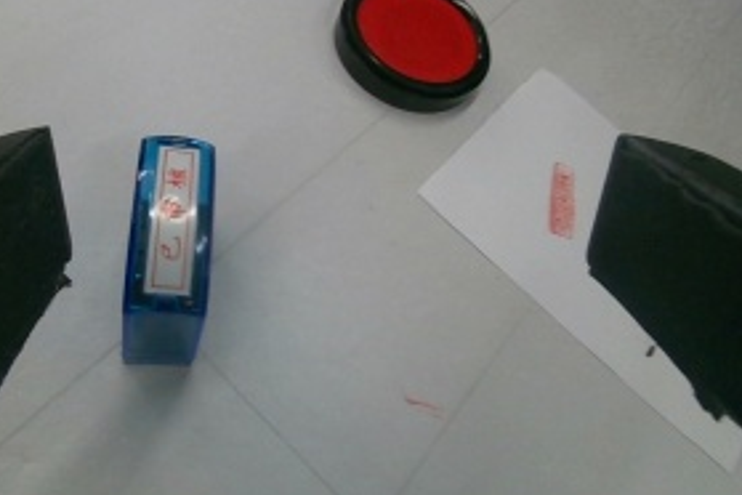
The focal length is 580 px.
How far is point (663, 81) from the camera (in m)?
0.292
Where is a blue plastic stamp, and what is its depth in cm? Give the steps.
Position in the image: (174, 190)
Edge pixels: (128, 247), (207, 254)
Span in pixels = sqrt((207 - 128)^2 + (254 - 247)^2) = 79 px
Real span: about 1.8 cm
Distance = focal length * real span / span in pixels = 580 * 1.8 / 79 = 13.2 cm
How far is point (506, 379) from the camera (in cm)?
20.0
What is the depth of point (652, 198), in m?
0.079
